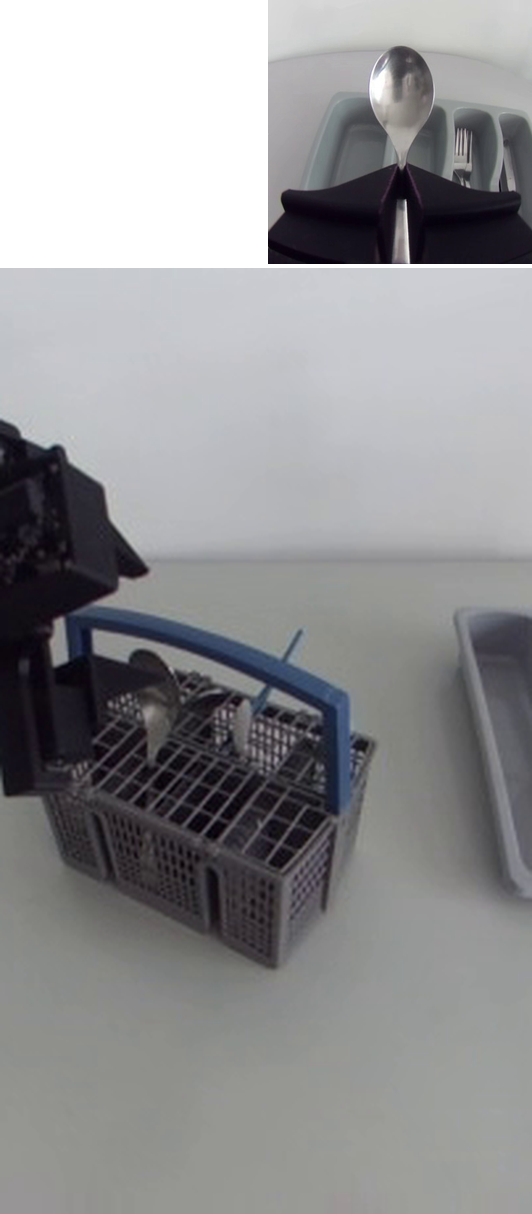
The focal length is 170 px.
Prompt: Camera distance of the fork @ [463, 149]? In cm, please.
Response: 21.6 cm

Prompt: Identify whichever of the spoon @ [401, 88] and the point at [454, 121] lies farther from the camera.
Response: the point at [454, 121]

Prompt: does the point at [483, 62] sit further than 18 cm away from the lens
Answer yes or no.
Response: yes

Prompt: Estimate depth: the point at [522, 160]. In cm, please.
Response: 19.2 cm

